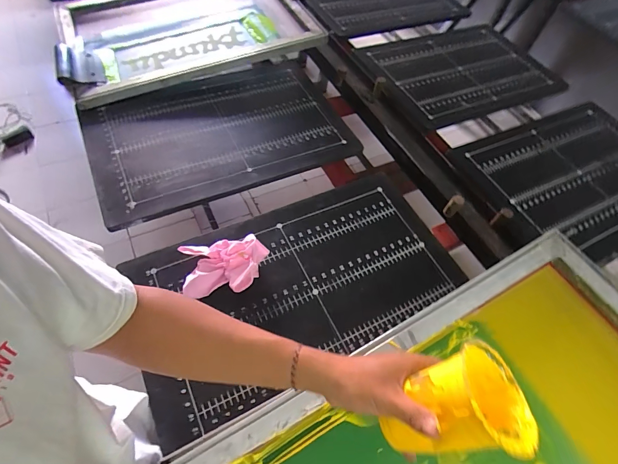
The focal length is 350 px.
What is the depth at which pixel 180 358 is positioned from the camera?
36.6 cm

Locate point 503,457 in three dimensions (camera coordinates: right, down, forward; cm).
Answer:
(24.4, 28.2, 43.3)

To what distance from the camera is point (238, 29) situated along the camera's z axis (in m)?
0.993

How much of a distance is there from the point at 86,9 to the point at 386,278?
1.135m

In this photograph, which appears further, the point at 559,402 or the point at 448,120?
the point at 448,120

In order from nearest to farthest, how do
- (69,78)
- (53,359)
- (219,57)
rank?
(53,359), (69,78), (219,57)

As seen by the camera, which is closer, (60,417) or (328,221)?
(60,417)

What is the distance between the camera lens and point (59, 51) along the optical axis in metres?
0.906

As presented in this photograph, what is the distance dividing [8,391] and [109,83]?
2.774 ft

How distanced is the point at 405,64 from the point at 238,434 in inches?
38.83

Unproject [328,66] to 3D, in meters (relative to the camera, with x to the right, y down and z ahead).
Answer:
(0.060, -0.510, 1.068)

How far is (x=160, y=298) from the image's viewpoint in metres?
0.378

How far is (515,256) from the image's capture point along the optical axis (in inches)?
20.82

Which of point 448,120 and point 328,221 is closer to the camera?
point 328,221

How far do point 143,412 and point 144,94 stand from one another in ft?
2.365

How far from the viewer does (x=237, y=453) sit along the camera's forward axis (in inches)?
16.61

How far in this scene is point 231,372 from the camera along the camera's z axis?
0.366 metres

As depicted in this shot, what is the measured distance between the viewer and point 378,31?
1.092 meters

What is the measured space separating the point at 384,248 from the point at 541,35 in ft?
5.495

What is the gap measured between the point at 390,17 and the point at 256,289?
95.0 centimetres

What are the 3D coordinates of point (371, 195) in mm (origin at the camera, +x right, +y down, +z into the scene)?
(139, -81, 762)

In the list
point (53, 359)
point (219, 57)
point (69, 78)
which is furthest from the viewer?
point (219, 57)

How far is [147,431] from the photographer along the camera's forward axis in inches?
19.36
